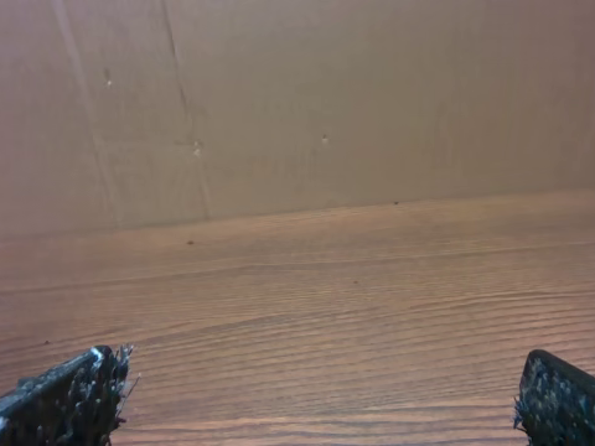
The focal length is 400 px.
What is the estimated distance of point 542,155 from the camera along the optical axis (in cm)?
59.0

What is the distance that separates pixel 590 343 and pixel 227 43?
21.13 inches

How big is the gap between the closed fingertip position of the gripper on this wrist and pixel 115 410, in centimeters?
4.9

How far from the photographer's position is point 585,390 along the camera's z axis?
0.228ft

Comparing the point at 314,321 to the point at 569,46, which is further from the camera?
the point at 569,46

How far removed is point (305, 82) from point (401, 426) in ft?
1.472

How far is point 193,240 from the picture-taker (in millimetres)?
596

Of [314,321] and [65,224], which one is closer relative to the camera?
[314,321]

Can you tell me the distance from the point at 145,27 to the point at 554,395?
60.9cm

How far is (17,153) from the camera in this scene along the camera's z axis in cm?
62.8

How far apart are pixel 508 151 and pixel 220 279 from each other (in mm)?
462

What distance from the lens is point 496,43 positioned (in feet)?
1.731

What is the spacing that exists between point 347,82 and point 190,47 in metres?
0.219

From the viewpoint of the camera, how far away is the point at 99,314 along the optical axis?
0.456m

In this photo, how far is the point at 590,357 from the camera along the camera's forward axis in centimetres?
30.9

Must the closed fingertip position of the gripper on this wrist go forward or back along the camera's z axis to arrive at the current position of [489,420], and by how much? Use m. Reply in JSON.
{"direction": "forward", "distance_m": 0.180}

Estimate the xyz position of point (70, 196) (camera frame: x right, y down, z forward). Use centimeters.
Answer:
(-35.4, -4.2, 65.3)

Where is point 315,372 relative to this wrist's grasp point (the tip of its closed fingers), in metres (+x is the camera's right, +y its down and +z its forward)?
(0.009, 0.091, 0.243)

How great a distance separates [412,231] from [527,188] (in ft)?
0.763

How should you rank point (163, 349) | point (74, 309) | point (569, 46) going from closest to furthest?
point (163, 349) → point (74, 309) → point (569, 46)

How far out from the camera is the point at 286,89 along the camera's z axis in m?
0.570

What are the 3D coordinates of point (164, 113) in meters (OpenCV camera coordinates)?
(-0.191, -0.158, 0.593)

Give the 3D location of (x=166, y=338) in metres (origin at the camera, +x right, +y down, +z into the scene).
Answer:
(-0.127, 0.113, 0.403)

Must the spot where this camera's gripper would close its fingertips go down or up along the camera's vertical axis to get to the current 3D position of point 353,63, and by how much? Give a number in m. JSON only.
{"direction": "up", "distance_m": 0.255}

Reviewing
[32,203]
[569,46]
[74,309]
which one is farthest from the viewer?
[32,203]

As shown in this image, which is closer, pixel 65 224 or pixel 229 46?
pixel 229 46

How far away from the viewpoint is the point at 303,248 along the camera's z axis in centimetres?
53.2
